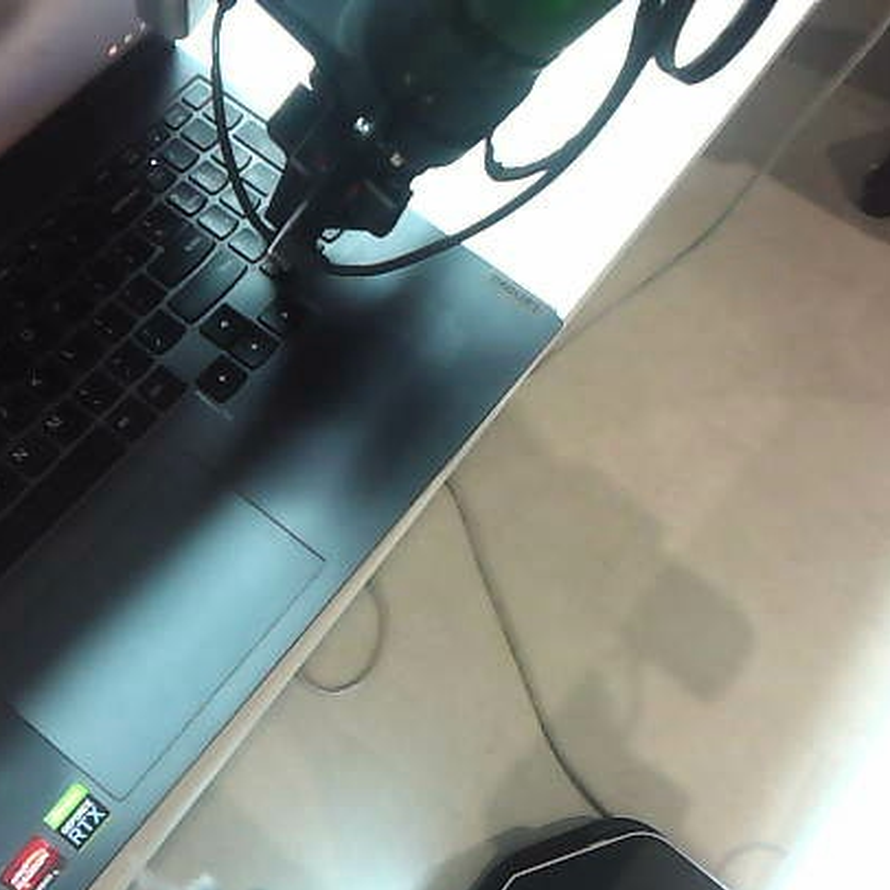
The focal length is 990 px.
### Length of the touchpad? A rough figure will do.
12 cm

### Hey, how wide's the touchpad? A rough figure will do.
8 cm

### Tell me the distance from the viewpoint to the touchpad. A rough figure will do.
39 cm

